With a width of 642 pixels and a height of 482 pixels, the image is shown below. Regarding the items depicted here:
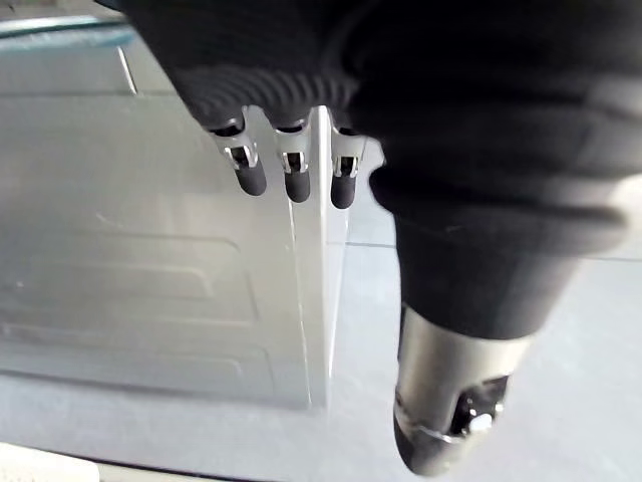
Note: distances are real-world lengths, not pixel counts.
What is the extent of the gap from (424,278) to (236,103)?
0.07 metres

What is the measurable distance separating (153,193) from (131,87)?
6.9 cm

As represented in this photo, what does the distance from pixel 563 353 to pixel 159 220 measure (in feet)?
2.21

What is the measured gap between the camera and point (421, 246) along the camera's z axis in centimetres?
6.7

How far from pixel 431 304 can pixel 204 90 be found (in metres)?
0.08

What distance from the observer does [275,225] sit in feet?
0.72

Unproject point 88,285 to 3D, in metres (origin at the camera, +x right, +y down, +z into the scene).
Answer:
(-0.233, 0.034, 0.295)

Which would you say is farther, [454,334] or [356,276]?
[356,276]

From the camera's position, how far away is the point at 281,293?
27.4 cm

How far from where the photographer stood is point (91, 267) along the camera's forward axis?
27.5 cm

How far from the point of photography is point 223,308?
0.30 m

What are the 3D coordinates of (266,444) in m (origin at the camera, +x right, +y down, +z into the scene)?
(-0.094, 0.290, 0.456)

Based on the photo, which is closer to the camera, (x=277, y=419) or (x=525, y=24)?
(x=525, y=24)

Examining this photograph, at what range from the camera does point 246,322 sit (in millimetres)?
314

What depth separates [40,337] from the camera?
0.39 m

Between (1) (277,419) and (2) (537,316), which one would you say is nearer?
(2) (537,316)

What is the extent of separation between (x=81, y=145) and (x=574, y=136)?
24.5 centimetres

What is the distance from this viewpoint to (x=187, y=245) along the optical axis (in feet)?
0.79

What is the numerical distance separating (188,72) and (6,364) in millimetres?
664

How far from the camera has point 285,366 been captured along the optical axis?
1.240ft

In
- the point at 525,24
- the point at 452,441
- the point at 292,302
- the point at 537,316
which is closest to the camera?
the point at 525,24

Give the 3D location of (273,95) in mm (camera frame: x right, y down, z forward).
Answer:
(-14, -38, 75)

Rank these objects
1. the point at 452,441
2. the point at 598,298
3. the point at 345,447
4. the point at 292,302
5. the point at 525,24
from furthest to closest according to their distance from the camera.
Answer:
the point at 598,298 > the point at 345,447 > the point at 292,302 > the point at 452,441 > the point at 525,24
